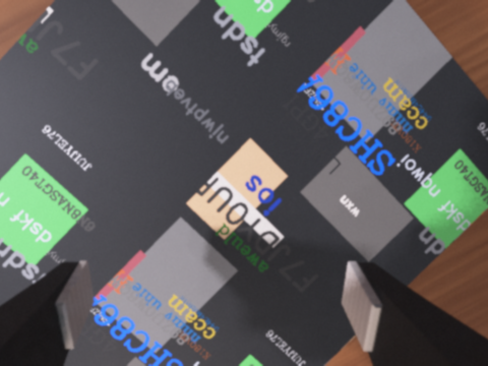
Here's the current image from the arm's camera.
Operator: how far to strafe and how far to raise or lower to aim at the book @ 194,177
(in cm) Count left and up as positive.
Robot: +0.8, +0.8
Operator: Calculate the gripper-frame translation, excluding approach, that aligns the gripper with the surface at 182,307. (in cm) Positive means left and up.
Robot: +1.2, -3.9
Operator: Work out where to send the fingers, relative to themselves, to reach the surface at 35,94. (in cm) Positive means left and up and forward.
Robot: +6.1, +3.6, +5.1
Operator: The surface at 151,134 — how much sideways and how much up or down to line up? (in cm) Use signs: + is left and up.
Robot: +2.3, +2.2
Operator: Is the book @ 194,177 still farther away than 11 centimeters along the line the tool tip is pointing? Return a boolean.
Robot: false
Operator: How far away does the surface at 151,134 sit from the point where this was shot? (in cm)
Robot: 12.8
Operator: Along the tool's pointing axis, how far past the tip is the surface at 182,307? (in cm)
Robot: 3.6
